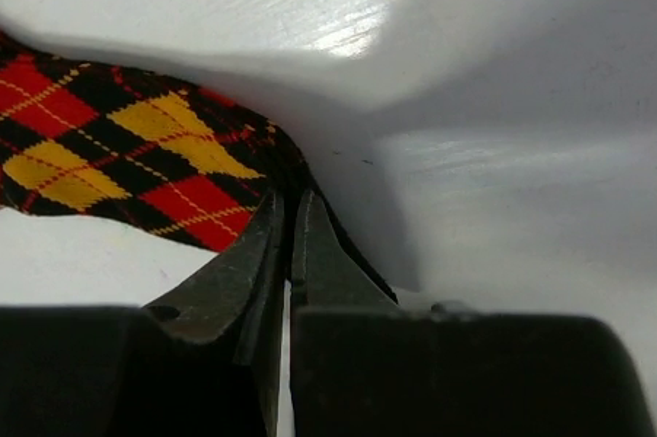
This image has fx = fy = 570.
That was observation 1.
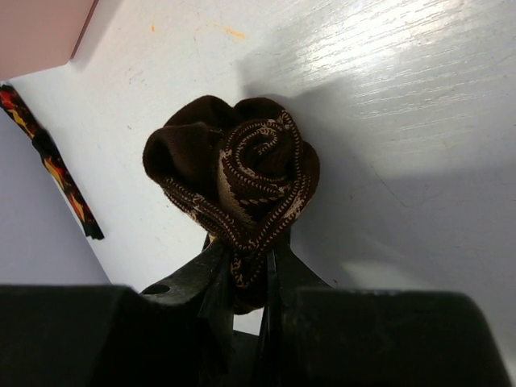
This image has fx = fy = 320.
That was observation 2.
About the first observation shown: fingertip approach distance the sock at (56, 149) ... 4.9 centimeters.
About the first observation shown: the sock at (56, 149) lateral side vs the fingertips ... Left.
